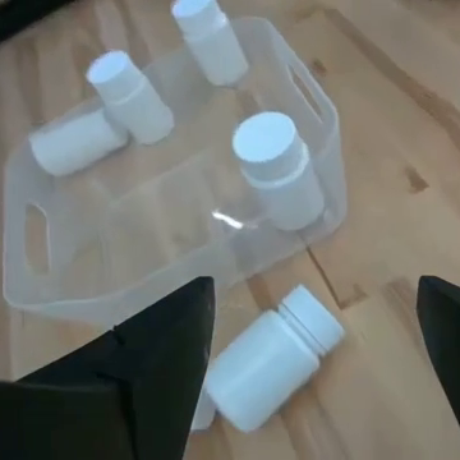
[request] Width across the bottle at x=267, y=363, please. (Unit: inches)
[reply] 1.5
[request] I'm curious how wide the white cap at x=267, y=142 is. (Unit: inches)
[reply] 1.3
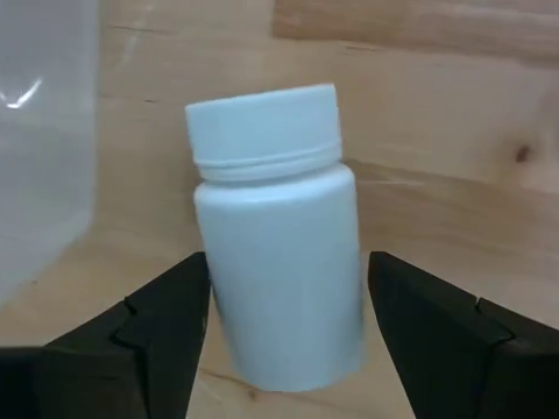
[request] Width across the cap, please. (Unit: inches)
[reply] 0.6
